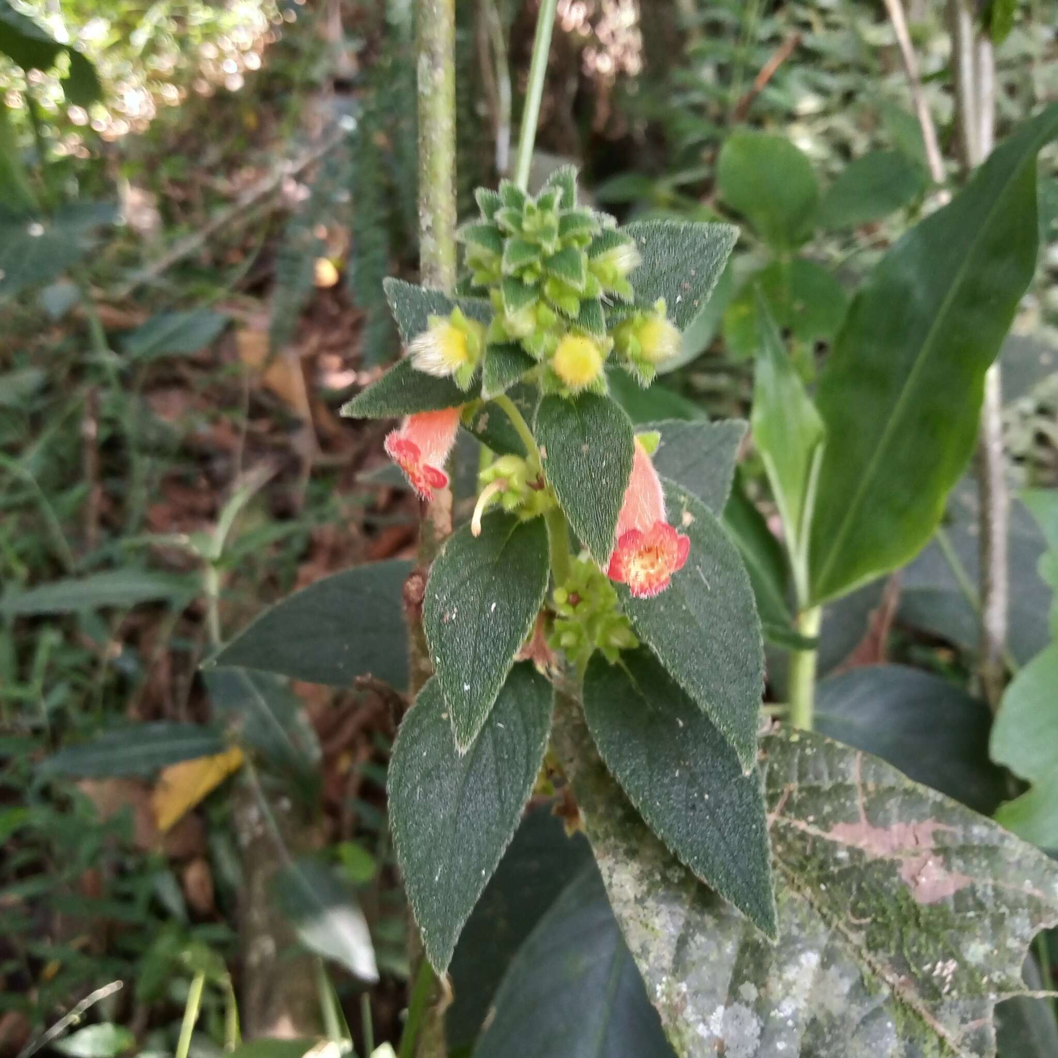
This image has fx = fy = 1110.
length the fuzzy flower tube located at (647, 534) please
Measure in centimetres. A rough figure will do. Don't use digits.
Answer:
Three centimetres
Which is at less depth: the fuzzy flower tube located at (647, 534) or the green stem located at (804, 671)?
Answer:
The fuzzy flower tube
